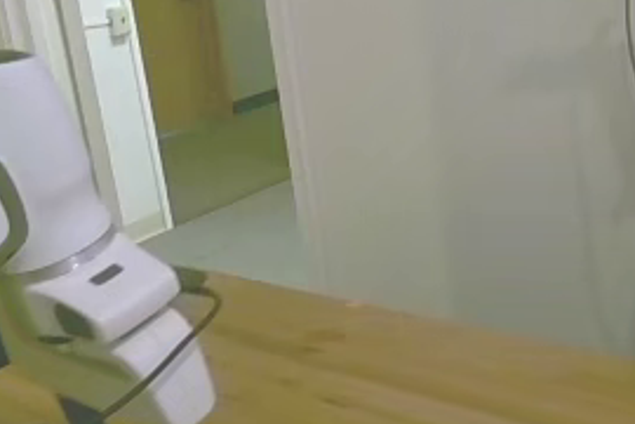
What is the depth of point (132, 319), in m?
0.561
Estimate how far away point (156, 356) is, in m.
0.567
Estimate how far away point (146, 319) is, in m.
0.570
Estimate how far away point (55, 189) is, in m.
0.566
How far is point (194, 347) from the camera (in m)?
0.586
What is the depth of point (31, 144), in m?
0.553
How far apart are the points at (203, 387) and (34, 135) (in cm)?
18.9
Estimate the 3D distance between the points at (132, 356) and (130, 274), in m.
0.053
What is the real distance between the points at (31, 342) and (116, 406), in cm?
9.3
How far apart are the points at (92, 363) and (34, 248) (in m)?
0.096
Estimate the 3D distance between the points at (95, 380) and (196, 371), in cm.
8.4
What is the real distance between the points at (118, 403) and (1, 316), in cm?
13.0
